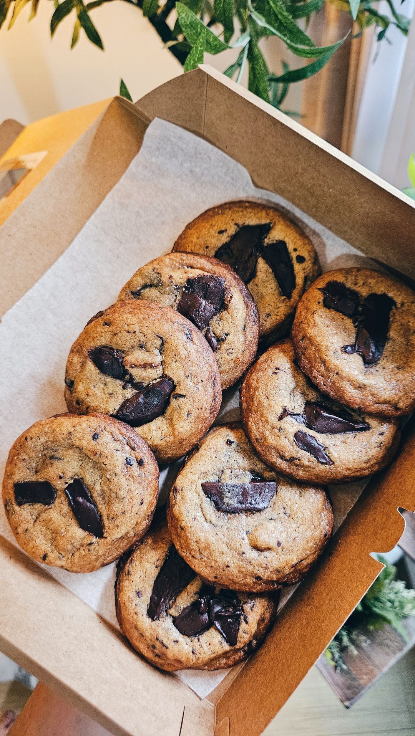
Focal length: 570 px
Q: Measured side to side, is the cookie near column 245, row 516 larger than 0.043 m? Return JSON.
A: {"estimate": true}
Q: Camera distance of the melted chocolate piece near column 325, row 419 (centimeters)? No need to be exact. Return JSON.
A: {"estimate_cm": 31}
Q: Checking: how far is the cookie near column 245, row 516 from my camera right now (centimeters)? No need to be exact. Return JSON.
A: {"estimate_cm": 31}
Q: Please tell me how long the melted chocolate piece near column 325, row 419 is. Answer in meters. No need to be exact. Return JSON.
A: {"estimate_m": 0.05}
